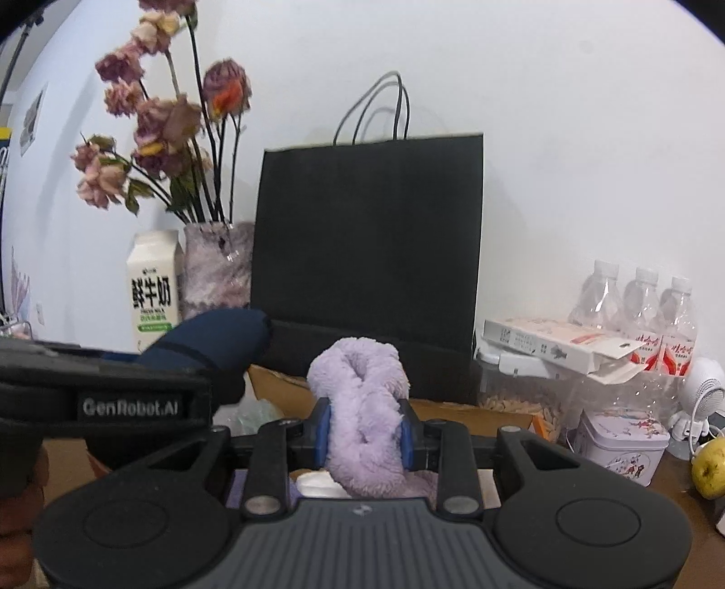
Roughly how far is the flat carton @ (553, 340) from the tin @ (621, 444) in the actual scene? Approximately 0.135 meters.
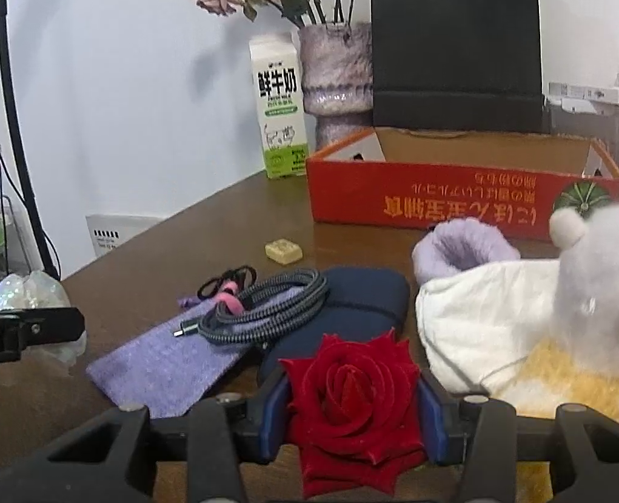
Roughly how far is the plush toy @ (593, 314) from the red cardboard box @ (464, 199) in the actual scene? Approximately 0.294 meters.
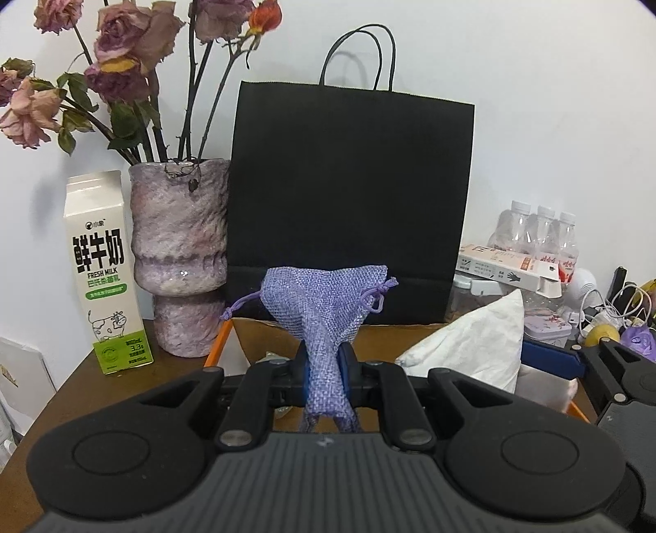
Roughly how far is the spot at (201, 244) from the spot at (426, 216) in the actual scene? Approximately 0.238 meters.
